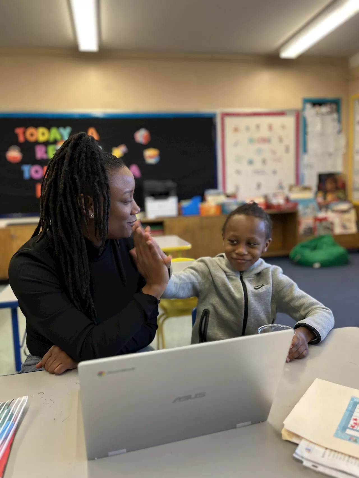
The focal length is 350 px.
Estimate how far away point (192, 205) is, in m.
4.699
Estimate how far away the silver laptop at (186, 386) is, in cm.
60.3
